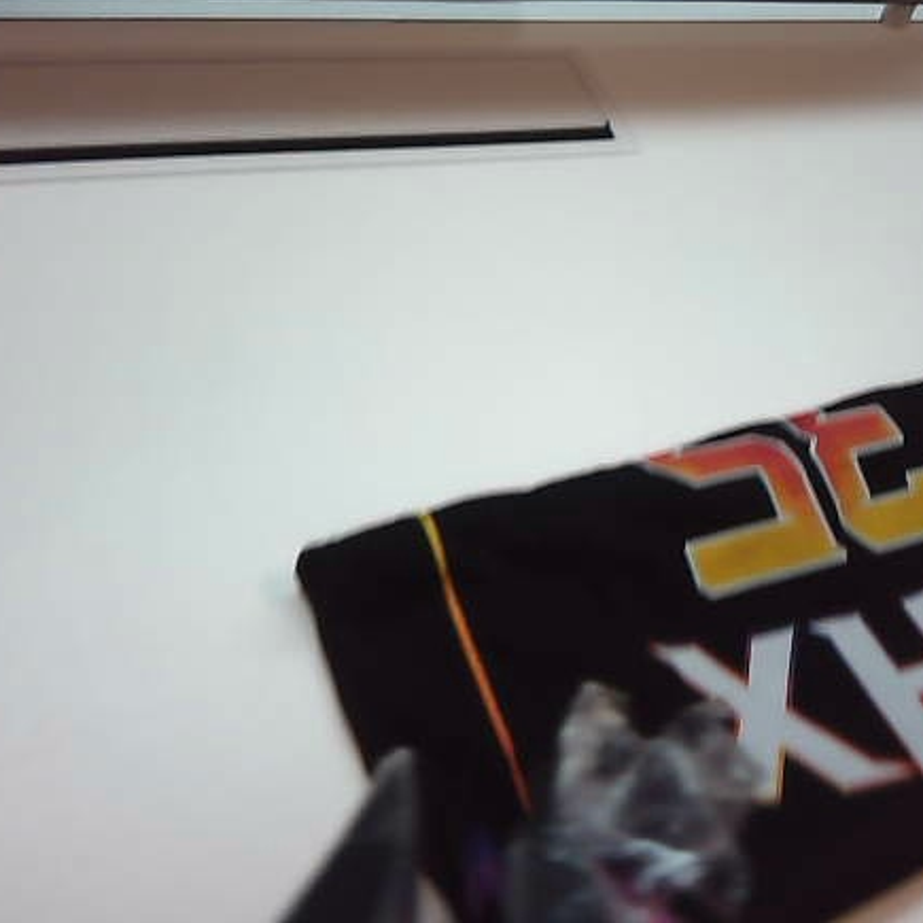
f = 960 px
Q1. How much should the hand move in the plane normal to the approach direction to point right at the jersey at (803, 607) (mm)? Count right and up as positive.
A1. (108, -190)

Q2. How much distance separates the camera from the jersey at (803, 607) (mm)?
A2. 409

